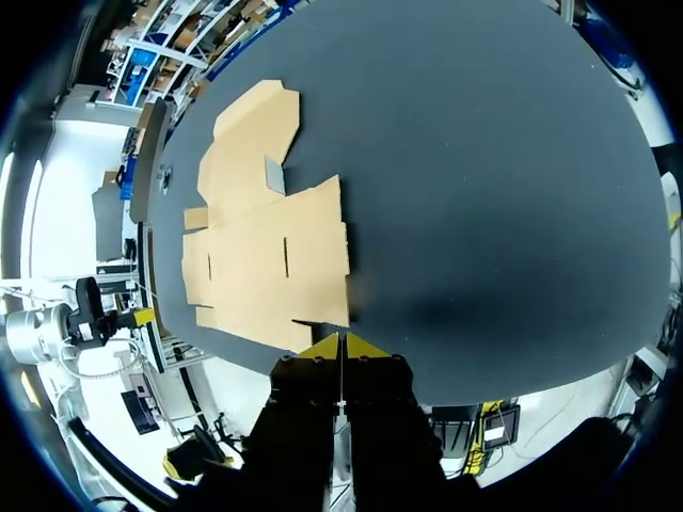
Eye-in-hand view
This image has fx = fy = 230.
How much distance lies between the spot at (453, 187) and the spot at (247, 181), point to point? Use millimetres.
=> about 259 mm
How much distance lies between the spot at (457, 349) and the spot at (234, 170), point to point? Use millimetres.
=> about 365 mm
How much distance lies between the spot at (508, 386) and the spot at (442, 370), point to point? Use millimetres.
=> about 67 mm
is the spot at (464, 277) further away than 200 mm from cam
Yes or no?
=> no
